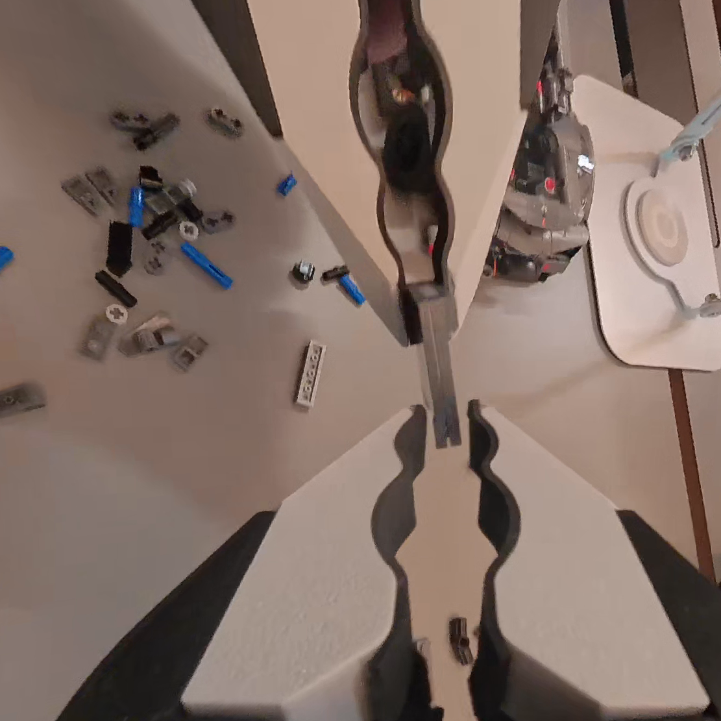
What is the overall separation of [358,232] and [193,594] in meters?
0.104

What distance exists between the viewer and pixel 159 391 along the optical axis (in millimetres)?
236

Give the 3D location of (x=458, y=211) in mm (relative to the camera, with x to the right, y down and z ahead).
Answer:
(28, -39, 151)

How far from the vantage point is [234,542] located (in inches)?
3.45

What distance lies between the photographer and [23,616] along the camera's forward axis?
19.3 centimetres

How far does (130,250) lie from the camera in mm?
244

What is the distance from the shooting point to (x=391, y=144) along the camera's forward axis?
31.3 cm

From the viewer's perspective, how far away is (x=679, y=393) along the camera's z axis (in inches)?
15.20

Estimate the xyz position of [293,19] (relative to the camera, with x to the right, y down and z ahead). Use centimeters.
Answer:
(-1.3, -7.5, 14.1)

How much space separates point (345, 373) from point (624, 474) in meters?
0.215

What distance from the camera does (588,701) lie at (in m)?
0.053

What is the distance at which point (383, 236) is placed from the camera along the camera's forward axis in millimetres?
154

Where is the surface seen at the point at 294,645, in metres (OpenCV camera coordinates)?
(-0.009, 0.038, 0.066)

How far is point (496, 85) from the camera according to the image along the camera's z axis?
14.3cm
